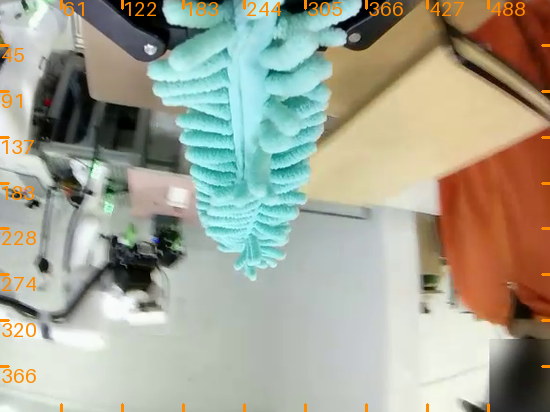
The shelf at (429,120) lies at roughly 30 centimetres from the camera.
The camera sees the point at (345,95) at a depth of 58 centimetres.
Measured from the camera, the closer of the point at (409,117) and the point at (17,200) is the point at (409,117).
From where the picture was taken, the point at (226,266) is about 341 centimetres away.
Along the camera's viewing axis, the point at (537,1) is 45 centimetres out.
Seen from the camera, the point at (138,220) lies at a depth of 295 centimetres.
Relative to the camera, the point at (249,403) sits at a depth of 311 centimetres.
